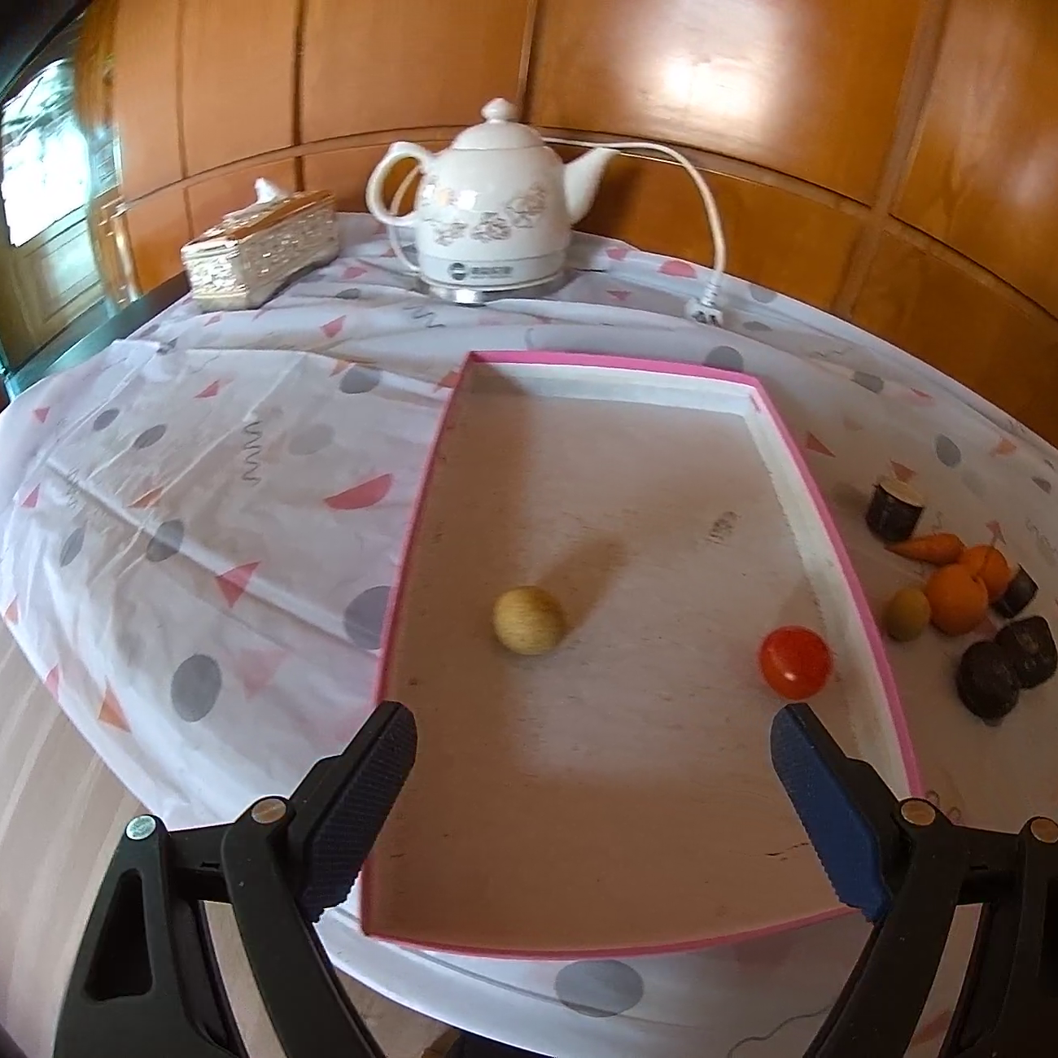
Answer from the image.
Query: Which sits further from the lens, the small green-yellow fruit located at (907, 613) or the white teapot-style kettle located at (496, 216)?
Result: the white teapot-style kettle
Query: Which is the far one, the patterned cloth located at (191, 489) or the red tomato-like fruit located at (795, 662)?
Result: the patterned cloth
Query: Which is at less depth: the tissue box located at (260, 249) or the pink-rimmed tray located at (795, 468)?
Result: the pink-rimmed tray
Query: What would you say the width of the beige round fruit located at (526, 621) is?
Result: ~0.03 m
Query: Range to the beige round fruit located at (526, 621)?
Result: ~0.18 m
